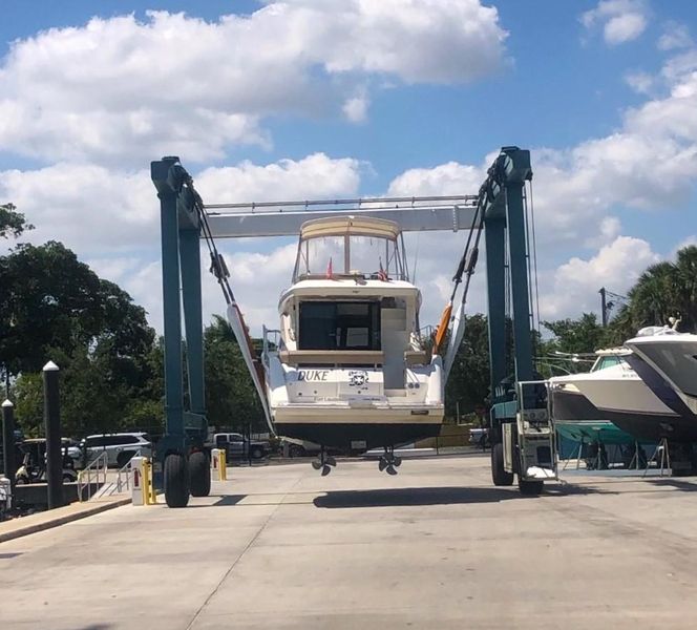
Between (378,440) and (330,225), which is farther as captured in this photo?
(330,225)

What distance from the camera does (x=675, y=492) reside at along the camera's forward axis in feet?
63.7

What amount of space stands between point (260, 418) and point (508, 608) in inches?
1986

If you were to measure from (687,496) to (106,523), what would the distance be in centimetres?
1052

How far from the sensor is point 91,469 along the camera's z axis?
3450cm

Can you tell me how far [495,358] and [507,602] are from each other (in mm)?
16061

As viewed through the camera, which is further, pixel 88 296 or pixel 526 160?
pixel 88 296

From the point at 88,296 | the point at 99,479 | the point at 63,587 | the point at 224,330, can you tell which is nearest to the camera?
the point at 63,587

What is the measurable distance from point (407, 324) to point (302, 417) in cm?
362

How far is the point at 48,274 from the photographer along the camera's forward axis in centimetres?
5250

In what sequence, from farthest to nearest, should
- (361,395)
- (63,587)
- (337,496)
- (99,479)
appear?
1. (99,479)
2. (337,496)
3. (361,395)
4. (63,587)

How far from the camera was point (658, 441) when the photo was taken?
25.1 metres

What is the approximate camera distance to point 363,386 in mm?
18969

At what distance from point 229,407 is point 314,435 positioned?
31723mm

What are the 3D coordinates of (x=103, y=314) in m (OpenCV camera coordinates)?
(-13.08, -0.03, 55.25)

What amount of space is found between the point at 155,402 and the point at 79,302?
276 inches

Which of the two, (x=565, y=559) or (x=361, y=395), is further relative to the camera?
(x=361, y=395)

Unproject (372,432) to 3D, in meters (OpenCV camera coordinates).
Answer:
(0.43, 2.12, 18.77)

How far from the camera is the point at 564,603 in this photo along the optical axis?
877 cm

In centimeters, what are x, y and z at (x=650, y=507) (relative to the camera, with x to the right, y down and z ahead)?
(486, 310, 1669)

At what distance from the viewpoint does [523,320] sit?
21328 millimetres

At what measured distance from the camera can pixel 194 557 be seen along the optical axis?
41.7ft

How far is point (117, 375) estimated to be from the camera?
52.6 meters
